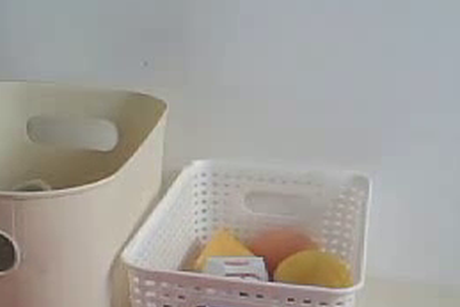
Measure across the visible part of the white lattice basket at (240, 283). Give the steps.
Real size: about 13.3 cm
Endpoints: (130, 273), (356, 295)
Size in pixels = sqrt((356 - 130)^2 + (295 - 273)^2) = 227 px
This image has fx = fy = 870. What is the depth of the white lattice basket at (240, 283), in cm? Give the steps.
Distance = focal length * real size / size in pixels = 870 * 13.3 / 227 = 51.0 cm
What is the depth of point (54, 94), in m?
0.709
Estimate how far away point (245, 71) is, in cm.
67.6
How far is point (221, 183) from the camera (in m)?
0.712
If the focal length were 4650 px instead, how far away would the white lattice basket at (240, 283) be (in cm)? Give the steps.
Distance = focal length * real size / size in pixels = 4650 * 13.3 / 227 = 272.4 cm
